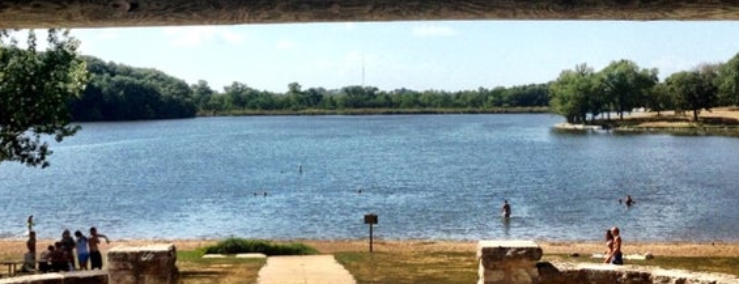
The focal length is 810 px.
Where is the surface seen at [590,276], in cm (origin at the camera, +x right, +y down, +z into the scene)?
(342, 208, 1254)

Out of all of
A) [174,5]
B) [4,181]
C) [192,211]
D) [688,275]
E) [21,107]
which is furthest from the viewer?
[4,181]

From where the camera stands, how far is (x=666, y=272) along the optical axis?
39.5 ft

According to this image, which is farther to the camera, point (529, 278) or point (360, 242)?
point (360, 242)

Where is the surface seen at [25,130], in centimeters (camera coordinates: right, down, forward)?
(-999, -34, 2326)

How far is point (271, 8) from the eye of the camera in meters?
6.94

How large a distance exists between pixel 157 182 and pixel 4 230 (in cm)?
2376

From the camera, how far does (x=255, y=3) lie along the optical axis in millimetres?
6885

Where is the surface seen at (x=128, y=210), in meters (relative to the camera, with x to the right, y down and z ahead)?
(-15.67, 4.43, 52.26)

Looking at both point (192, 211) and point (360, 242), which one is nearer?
point (360, 242)

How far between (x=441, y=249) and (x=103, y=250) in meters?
12.9

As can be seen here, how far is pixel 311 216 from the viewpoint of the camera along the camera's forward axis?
155 feet

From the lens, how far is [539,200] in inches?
2091

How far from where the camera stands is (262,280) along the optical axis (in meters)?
18.6

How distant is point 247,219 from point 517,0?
1629 inches

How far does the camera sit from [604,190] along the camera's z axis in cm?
5838

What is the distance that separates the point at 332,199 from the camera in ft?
182

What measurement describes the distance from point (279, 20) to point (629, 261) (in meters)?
21.4

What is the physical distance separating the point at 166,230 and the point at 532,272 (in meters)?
33.2

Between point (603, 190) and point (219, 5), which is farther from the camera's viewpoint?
point (603, 190)

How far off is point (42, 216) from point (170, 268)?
138ft

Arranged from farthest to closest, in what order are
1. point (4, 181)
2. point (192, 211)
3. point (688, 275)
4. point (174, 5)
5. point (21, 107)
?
point (4, 181) > point (192, 211) > point (21, 107) > point (688, 275) > point (174, 5)

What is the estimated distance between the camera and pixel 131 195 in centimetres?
6019
